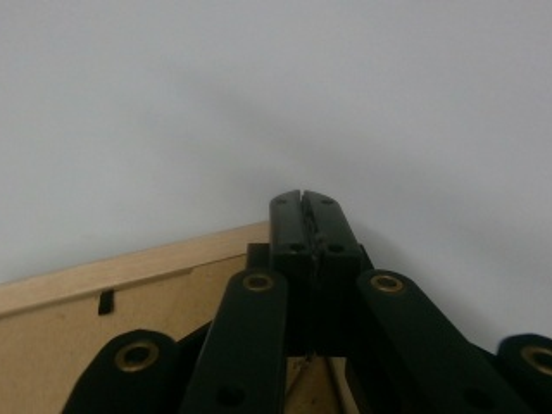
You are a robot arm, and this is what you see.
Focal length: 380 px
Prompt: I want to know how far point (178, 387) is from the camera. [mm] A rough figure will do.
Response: That's 52 millimeters.

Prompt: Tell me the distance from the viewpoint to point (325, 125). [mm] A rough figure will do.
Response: 164 millimeters from the camera.

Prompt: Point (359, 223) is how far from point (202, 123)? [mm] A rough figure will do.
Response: approx 80 millimeters

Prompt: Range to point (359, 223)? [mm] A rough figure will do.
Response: Maybe 148 millimeters.

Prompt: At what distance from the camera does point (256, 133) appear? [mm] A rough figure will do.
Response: It's about 163 millimeters away.

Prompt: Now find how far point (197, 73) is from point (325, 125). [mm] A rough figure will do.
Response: Roughly 66 millimeters.

